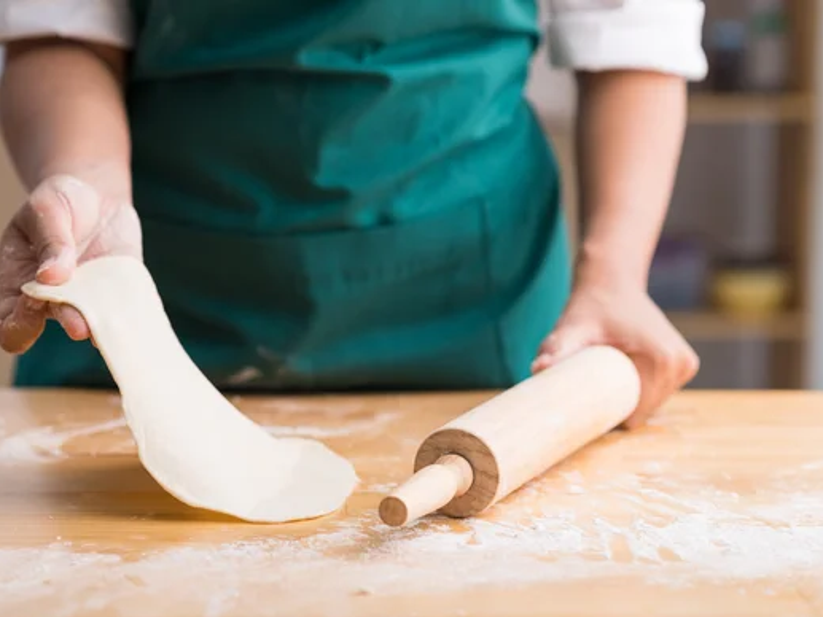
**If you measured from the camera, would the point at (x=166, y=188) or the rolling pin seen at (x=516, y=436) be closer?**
The rolling pin seen at (x=516, y=436), I think.

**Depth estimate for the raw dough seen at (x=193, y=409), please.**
The camera is 134cm from the raw dough seen at (x=193, y=409).

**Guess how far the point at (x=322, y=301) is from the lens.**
It's about 166cm away.

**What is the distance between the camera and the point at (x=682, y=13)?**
That's 174cm.

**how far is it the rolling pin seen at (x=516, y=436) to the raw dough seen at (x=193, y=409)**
That's roughly 23cm.

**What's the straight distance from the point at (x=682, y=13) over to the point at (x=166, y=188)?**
~51cm

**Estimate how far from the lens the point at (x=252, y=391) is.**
It's 173cm away.

